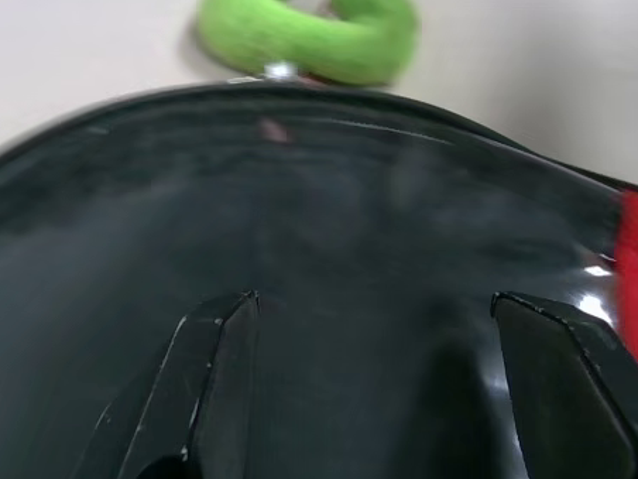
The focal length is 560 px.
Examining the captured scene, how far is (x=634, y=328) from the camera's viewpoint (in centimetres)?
10.8

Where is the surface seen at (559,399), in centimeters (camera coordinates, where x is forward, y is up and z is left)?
(7.6, -2.2, -3.4)

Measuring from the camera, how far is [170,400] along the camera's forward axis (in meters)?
0.066

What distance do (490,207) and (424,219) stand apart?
16 mm

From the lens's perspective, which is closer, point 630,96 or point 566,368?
point 566,368

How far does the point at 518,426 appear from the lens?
90mm

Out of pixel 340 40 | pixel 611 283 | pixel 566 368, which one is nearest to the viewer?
pixel 566 368

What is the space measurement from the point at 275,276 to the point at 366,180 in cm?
3.4

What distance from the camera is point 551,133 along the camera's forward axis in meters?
0.177

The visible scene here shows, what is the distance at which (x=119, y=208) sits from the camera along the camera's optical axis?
140mm

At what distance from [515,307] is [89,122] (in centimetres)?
11.6

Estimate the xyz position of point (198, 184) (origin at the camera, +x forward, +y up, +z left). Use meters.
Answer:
(0.143, 0.014, 0.031)

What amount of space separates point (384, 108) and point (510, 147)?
0.113ft

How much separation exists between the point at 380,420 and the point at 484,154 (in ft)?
0.238

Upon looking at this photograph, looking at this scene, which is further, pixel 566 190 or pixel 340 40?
pixel 340 40

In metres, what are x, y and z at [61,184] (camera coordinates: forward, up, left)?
(0.141, 0.014, 0.064)

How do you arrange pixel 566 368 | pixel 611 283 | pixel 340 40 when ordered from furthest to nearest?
pixel 340 40
pixel 611 283
pixel 566 368

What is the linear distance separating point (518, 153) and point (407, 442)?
7.8 cm

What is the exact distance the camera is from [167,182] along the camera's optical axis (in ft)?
0.469

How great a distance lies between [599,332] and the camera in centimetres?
7.7

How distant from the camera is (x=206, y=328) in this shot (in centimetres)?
7.8

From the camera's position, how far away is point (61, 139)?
14.5 cm
